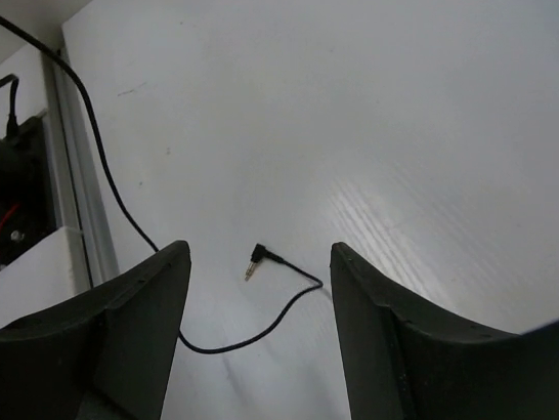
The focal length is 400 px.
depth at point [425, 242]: 10 inches
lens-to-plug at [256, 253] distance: 12 inches
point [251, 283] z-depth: 11 inches
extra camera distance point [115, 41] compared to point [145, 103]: 3 inches
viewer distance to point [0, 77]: 23 inches
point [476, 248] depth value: 9 inches
